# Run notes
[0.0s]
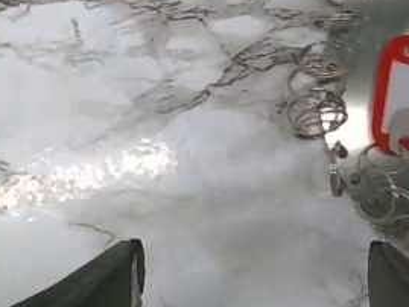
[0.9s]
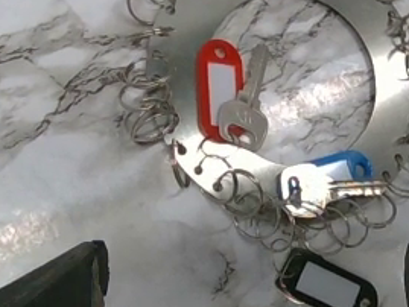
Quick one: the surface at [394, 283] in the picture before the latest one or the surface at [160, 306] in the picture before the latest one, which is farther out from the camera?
The surface at [160, 306] in the picture before the latest one sits farther back.

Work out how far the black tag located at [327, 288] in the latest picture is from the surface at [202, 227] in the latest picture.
Best guess: 0.07 meters.

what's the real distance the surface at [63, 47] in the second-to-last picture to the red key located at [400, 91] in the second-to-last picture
Roughly 0.13 meters in a straight line.

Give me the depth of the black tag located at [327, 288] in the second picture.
The depth is 0.27 meters.

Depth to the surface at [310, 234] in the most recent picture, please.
I'd estimate 0.28 meters.

